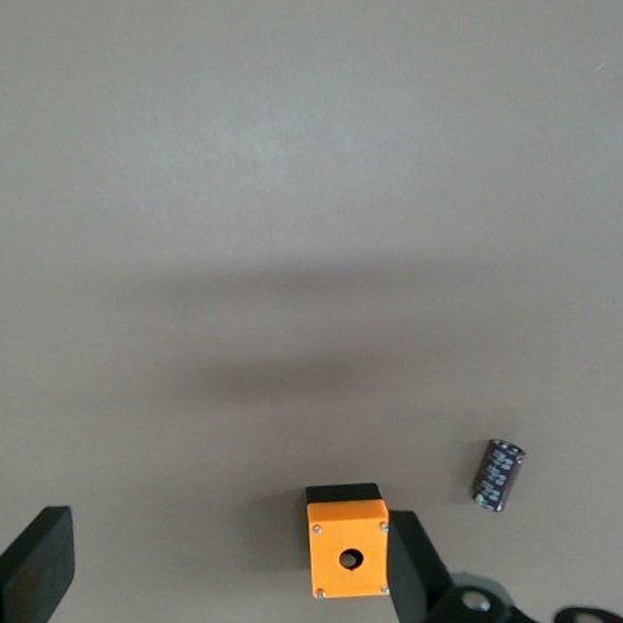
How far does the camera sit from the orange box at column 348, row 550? Looks like 49.0cm.
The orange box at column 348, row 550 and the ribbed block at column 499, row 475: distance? Best guess: 15.9cm.
